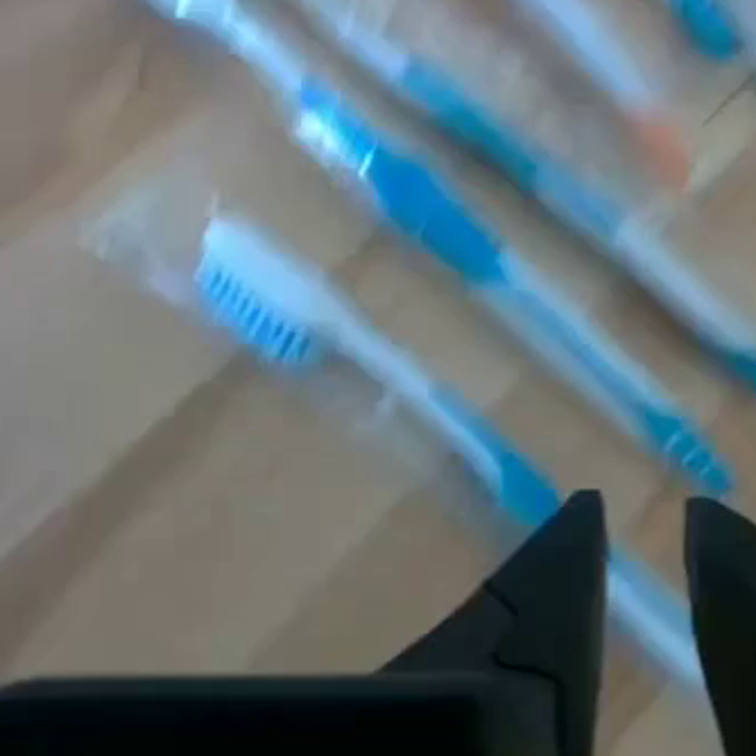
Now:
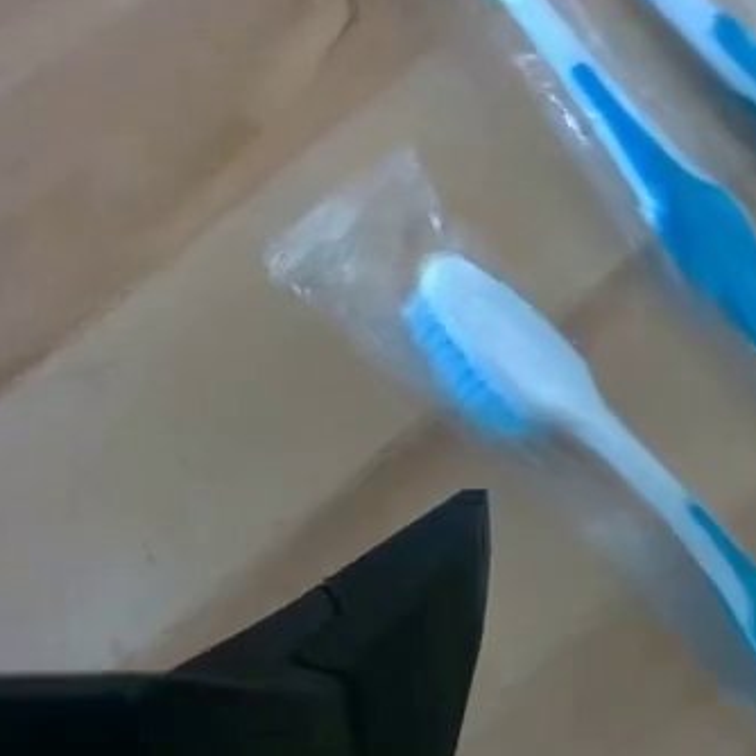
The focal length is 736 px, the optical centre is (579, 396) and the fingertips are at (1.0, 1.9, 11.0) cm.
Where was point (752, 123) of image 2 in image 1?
[444, 134]
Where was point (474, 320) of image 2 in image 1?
[250, 263]
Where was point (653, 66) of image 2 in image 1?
[367, 100]
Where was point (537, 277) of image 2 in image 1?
[301, 241]
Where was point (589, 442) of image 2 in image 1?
[354, 347]
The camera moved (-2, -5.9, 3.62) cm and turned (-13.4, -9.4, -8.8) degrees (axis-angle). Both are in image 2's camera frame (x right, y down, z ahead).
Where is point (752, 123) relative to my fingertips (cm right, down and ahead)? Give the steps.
In image 1: (444, 134)
Lens distortion: small
Without the rotation = (444, 134) rotated by (13.4, 9.4, 8.8) degrees = (618, -87)
Disparity in y = -87 − 123 = -210 px
Pixels from centre = -87 − 396 = -483 px
Depth = (focal length × move down − pixels from centre × move ahead) / disparity = (736 × (-5.9) − (-483) × 3.62) / (-210) = (-4342.4 − (-1748.46)) / (-210) = -2593.94 / (-210) = 12.4 cm
Right of the camera = (x − centre x) × depth / focal length = (752 − 579) × 12.4 / 736 = 2.9 cm
Down from the camera = (y − centre y) × depth / focal length = (123 − 396) × 12.4 / 736 = -4.6 cm
From the fingertips = (right, down, depth) − fingertips = (2.9, -4.6, 12.4) − (1.0, 1.9, 11.0) = (1.9, -6.5, 1.4) cm
Is that point where the fingertips would close? no
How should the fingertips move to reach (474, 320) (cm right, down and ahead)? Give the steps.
In image 1: (250, 263)
Lens distortion: small
Without the rotation = (250, 263) rotated by (13.4, 9.4, 8.8) degrees = (404, 45)
Disparity in y = 45 − 320 = -275 px
Pixels from centre = 45 − 396 = -351 px
Depth = (focal length × move down − pixels from centre × move ahead) / disparity = (736 × (-5.9) − (-351) × 3.62) / (-275) = (-4342.4 − (-1270.62)) / (-275) = -3071.78 / (-275) = 11.2 cm
Right of the camera = (x − centre x) × depth / focal length = (474 − 579) × 11.2 / 736 = -1.6 cm
Down from the camera = (y − centre y) × depth / focal length = (320 − 396) × 11.2 / 736 = -1.2 cm
From the fingertips = (right, down, depth) − fingertips = (-1.6, -1.2, 11.2) − (1.0, 1.9, 11.0) = (-2.6, -3.1, 0.2) cm
Is that point where the fingertips would close? no
